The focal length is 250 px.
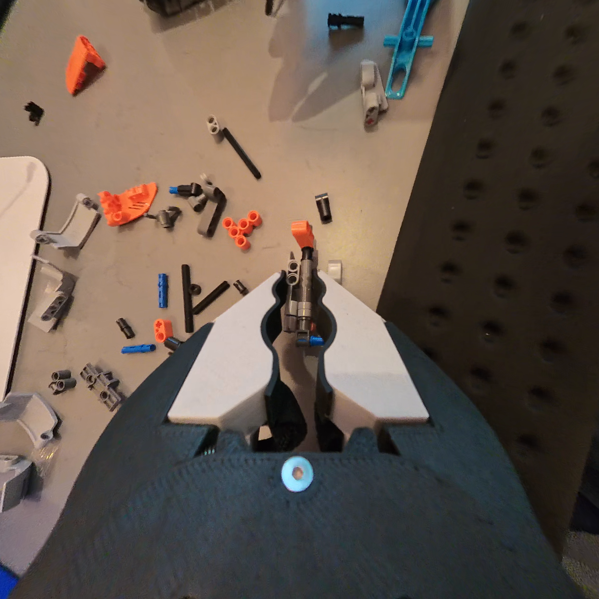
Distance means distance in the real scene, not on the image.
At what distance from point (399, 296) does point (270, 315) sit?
70 mm

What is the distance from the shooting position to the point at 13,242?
0.21 m

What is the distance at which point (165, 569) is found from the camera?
38mm

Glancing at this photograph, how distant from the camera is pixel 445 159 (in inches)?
5.16

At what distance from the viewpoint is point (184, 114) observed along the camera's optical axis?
0.19m

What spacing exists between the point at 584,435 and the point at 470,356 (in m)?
0.05

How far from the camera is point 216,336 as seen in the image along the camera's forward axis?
0.09 m

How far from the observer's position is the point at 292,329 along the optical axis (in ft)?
0.43

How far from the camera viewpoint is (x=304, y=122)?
6.72 inches

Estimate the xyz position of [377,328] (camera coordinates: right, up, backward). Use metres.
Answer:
(0.029, -0.011, -0.091)

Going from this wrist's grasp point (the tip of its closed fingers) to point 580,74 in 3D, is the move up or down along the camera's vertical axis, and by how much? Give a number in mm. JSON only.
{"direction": "up", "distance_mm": 92}

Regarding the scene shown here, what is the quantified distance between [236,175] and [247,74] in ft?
0.26

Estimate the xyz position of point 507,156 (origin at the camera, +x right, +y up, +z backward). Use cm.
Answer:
(10.1, 7.0, -12.2)

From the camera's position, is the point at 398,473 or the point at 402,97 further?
the point at 402,97

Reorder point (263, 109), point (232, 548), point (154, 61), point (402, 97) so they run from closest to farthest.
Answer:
1. point (232, 548)
2. point (402, 97)
3. point (263, 109)
4. point (154, 61)

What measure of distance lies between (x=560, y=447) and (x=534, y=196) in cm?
11.1

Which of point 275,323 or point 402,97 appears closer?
point 275,323

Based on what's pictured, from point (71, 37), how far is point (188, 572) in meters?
0.39

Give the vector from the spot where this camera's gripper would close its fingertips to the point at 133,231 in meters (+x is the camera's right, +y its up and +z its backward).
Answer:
(-0.125, 0.035, -0.038)

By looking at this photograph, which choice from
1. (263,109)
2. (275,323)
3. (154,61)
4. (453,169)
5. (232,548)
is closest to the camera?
(232,548)

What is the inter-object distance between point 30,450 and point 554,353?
33.0 centimetres

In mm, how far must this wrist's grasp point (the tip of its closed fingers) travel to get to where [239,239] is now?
47

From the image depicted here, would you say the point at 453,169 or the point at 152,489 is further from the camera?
the point at 453,169

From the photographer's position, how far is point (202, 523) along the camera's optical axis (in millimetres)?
43

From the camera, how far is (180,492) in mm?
47

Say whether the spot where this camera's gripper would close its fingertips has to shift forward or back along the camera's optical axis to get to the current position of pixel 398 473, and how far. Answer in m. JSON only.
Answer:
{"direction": "back", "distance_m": 0.102}

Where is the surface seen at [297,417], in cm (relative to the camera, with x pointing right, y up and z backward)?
(-0.1, -6.7, -14.3)
